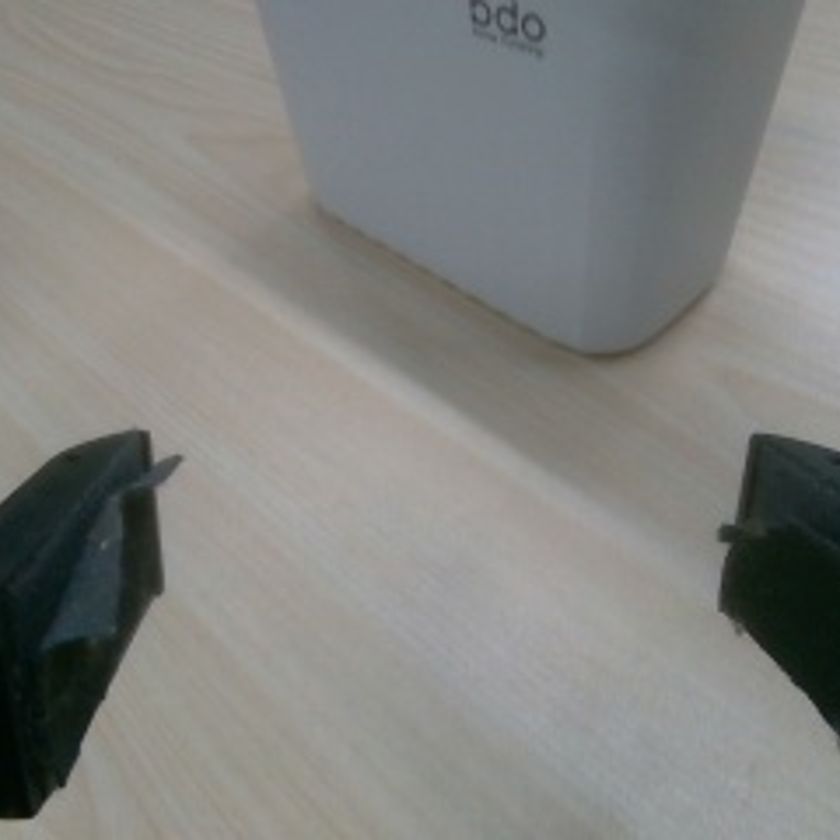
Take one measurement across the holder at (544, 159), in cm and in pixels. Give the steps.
True size: about 13.8 cm
Edges: (309, 176), (750, 176)
Apparent size = 750 - 309 = 441 px
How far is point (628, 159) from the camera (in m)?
0.17
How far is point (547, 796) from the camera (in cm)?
15.4
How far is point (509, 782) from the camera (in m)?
0.16
